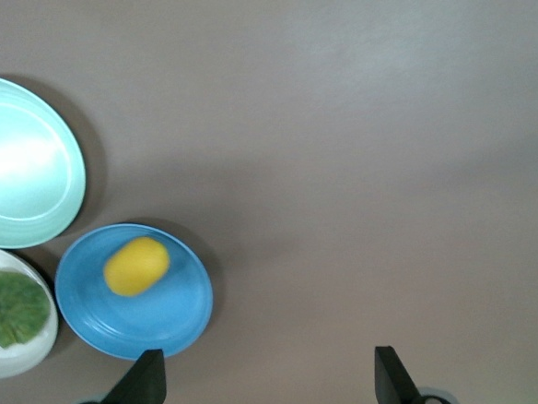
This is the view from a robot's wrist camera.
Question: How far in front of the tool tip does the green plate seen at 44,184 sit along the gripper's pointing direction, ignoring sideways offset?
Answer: 10.8 inches

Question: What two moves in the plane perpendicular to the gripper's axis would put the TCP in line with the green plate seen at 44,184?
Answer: 11.3 inches to the left / 2.9 inches up

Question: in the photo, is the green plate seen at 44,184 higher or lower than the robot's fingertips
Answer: higher

